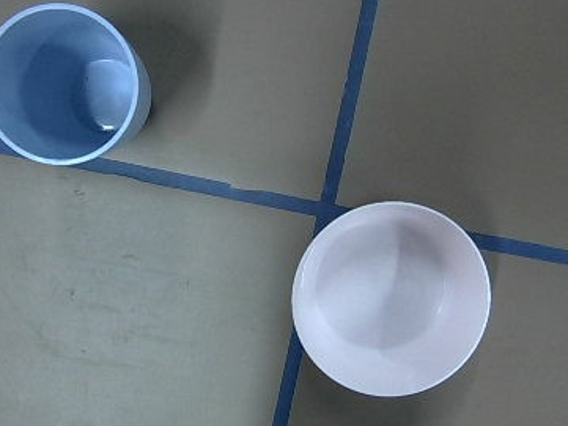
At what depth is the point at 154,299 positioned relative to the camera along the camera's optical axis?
488 mm

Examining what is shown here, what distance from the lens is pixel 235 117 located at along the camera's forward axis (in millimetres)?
474

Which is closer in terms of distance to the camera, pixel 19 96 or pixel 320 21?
pixel 19 96

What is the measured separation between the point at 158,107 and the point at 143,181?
4.8 cm

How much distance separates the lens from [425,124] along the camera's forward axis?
47.6cm

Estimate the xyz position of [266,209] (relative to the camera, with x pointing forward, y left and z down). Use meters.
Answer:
(0.482, 0.011, -0.002)

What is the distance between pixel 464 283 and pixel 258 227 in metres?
0.137

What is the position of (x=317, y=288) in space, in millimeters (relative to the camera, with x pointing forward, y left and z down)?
(482, -22, 50)

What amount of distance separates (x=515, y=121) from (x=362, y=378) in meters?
0.192

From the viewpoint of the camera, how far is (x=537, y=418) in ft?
1.639

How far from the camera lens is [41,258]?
1.588ft

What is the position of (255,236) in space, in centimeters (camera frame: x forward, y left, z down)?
(48.4, 1.9, 1.6)

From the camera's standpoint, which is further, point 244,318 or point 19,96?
point 244,318

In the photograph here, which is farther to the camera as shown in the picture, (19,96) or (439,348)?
(439,348)

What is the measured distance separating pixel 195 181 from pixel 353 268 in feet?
0.384

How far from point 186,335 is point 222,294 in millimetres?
37

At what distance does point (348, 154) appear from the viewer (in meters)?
0.478

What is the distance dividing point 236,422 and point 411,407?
119 millimetres

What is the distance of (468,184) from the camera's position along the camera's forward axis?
48.1cm

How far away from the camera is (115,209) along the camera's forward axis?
481mm

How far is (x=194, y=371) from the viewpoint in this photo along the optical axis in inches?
19.46
